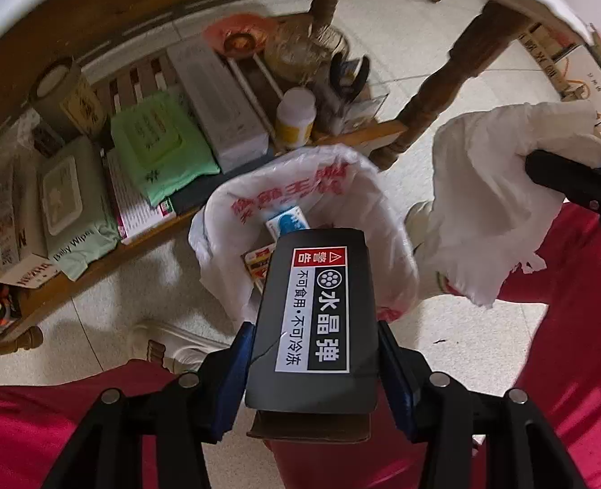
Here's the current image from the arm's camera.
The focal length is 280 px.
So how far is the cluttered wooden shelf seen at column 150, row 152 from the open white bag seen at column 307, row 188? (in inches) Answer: 8.8
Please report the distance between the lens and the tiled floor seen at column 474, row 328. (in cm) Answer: 57.0
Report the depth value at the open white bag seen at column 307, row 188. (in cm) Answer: 39.4
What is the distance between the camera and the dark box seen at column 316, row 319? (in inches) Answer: 4.3
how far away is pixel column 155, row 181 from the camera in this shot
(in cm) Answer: 29.0
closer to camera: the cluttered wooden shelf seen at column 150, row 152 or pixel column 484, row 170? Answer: pixel column 484, row 170
